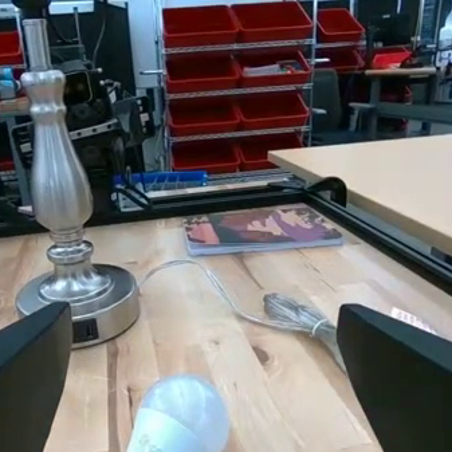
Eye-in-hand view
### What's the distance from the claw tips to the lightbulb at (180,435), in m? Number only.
0.162

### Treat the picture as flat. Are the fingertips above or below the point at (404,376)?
above

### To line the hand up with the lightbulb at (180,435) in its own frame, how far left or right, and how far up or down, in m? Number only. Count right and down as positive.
[-0.002, 0.132]

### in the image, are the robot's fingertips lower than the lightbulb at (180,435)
no

